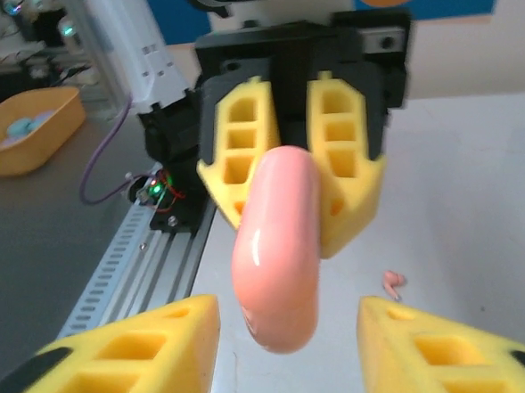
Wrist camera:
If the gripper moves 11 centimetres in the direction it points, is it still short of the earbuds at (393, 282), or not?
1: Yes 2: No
1
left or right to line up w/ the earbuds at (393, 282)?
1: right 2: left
1
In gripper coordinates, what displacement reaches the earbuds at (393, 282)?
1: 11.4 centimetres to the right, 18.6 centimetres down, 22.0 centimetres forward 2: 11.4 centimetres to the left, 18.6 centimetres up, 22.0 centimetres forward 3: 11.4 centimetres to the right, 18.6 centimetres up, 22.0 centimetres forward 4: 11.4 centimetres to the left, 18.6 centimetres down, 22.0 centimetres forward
1
